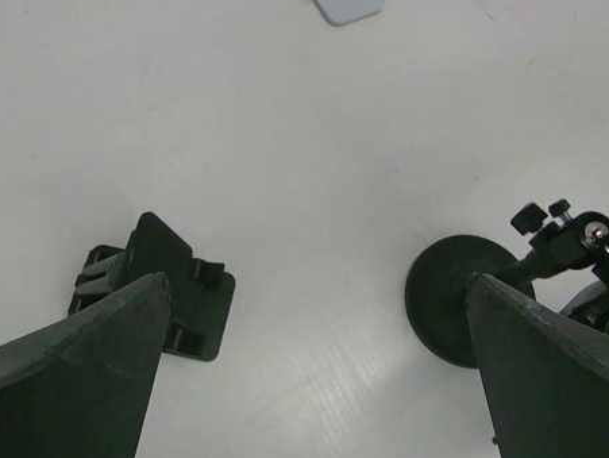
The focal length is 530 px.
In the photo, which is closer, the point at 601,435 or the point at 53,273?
the point at 601,435

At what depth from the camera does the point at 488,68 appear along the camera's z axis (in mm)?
535

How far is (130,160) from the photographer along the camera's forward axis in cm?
45.3

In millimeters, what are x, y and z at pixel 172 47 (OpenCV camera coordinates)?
(-123, -169, 496)

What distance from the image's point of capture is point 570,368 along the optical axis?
86 mm

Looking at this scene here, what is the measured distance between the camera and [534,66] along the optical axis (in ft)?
1.78

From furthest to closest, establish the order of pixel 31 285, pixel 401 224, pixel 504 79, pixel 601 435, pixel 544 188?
pixel 504 79
pixel 544 188
pixel 401 224
pixel 31 285
pixel 601 435

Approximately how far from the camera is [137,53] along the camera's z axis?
490mm

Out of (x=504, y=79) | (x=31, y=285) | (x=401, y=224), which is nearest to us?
(x=31, y=285)

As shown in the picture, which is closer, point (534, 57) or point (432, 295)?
point (432, 295)

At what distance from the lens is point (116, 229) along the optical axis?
431 mm

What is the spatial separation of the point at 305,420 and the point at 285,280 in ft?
0.36

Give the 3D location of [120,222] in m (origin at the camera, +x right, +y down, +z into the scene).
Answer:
(-0.148, -0.006, 0.433)

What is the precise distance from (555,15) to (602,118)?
0.13 metres

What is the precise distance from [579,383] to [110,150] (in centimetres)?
43.5

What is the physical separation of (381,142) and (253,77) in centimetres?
13.4

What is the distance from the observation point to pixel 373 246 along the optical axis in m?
0.45

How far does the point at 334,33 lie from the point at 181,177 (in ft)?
0.71

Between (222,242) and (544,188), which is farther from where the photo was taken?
(544,188)

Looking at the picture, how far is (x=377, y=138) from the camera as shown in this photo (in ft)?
1.61

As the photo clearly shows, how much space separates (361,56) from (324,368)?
0.30 m

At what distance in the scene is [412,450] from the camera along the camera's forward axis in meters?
0.40

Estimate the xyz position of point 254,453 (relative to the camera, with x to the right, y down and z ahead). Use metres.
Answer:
(-0.036, 0.162, 0.385)
